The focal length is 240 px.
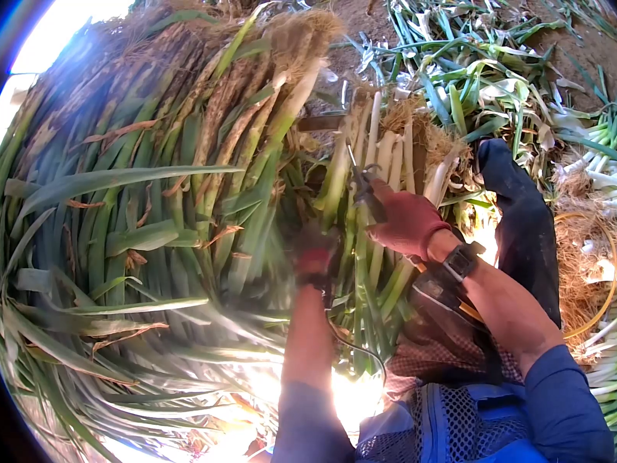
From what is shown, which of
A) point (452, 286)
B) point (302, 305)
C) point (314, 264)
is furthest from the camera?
point (314, 264)

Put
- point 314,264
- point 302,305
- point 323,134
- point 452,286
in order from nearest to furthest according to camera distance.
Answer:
point 452,286
point 302,305
point 314,264
point 323,134

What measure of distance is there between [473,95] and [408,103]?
270 mm

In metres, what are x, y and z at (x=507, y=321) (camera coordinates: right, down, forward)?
(0.232, 0.108, 0.189)

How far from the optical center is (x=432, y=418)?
0.171 m

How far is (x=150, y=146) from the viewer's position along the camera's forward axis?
0.332 meters

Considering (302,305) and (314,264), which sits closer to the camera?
(302,305)

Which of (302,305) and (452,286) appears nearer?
(452,286)

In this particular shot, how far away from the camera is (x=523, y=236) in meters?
0.225

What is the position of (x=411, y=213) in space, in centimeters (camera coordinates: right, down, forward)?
(13.5, -2.4, 28.9)

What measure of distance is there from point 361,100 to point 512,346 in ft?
1.756

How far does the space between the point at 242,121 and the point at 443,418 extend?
20.47 inches

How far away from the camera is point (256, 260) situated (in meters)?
0.440

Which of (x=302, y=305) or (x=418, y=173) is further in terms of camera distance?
(x=418, y=173)

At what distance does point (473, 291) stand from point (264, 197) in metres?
0.355

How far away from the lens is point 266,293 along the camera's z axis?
46.4 centimetres

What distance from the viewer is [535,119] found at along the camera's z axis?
420 mm

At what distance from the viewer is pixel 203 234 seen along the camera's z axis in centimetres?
39.6

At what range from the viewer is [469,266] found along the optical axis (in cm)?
23.5

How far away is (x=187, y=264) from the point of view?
1.123ft

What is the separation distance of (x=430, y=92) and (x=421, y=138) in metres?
0.304

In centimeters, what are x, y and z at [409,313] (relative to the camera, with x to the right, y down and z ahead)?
(19.0, 15.7, 40.0)

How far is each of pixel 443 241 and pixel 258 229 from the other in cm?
30.3
